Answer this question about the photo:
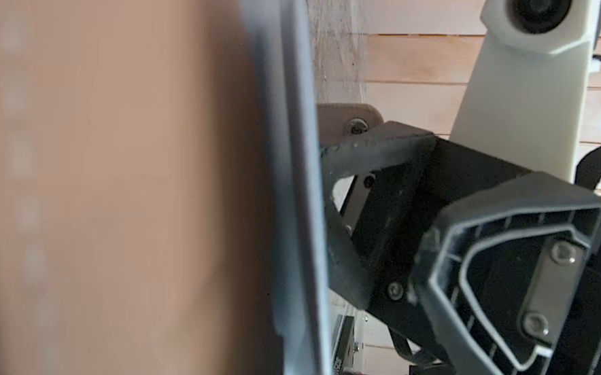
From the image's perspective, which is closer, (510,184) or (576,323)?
(510,184)

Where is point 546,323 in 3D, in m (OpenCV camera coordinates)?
(0.072, 0.037, 0.134)

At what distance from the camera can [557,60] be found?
154mm

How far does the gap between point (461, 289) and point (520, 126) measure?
77mm

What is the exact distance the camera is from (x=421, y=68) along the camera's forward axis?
0.657 m

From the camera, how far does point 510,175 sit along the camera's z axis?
15.6cm

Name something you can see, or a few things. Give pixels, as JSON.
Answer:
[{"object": "tan cover", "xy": [113, 212]}]

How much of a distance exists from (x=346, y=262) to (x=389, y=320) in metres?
0.031

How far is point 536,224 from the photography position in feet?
0.419

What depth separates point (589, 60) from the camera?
0.149 metres

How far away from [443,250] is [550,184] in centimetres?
5.1

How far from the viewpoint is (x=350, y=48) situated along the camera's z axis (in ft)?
1.418

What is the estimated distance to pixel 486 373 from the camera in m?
0.128

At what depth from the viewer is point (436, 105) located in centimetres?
66.9

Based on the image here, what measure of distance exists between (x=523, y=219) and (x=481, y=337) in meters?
0.033

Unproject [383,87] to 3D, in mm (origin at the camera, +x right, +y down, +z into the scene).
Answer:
(127, -143, 676)
